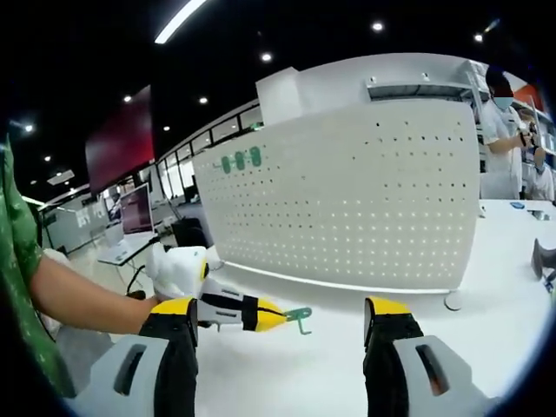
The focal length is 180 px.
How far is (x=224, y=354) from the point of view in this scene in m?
0.254

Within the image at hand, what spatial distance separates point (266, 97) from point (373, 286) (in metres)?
3.037

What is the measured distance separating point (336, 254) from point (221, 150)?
0.372 meters

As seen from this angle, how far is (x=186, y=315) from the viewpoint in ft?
0.267

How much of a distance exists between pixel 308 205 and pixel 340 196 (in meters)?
0.068

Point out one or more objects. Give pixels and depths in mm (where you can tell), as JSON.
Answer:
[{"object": "mounting plate", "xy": [347, 208], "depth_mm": 323}, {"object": "hook", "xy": [300, 318]}]

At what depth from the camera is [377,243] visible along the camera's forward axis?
312mm

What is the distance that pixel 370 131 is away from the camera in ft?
0.834

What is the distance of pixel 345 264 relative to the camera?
36.4 cm

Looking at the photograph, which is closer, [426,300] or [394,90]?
[426,300]

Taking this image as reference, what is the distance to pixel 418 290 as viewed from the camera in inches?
11.30

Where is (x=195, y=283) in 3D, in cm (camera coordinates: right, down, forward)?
(-9.6, 7.6, 17.9)

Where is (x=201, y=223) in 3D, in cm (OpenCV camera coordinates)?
(-115.0, 12.3, 250.1)

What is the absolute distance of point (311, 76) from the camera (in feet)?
7.484

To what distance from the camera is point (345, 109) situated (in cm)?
26.1

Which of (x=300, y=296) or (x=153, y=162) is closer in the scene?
(x=300, y=296)

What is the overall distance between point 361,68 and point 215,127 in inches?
149.07

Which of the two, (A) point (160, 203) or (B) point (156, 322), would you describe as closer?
(B) point (156, 322)
